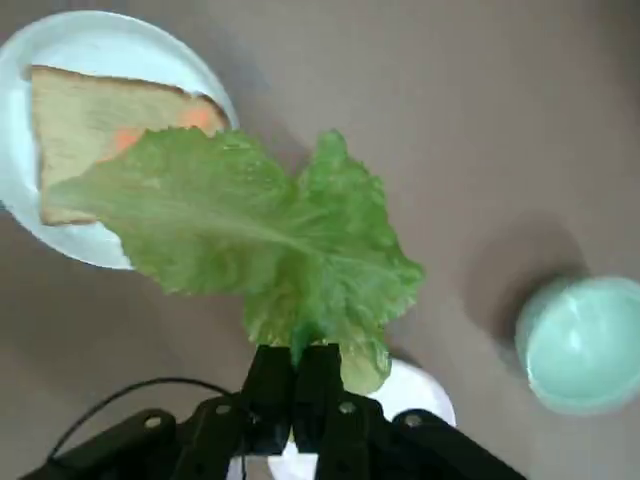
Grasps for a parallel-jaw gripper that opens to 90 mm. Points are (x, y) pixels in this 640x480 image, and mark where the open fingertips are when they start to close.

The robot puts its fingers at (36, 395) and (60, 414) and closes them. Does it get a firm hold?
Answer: No

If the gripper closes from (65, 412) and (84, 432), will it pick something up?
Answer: Yes

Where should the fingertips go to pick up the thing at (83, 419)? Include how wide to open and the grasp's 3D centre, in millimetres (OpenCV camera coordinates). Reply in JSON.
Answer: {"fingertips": [[76, 403], [98, 422]], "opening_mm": 28, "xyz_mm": [-221, 159, 360]}

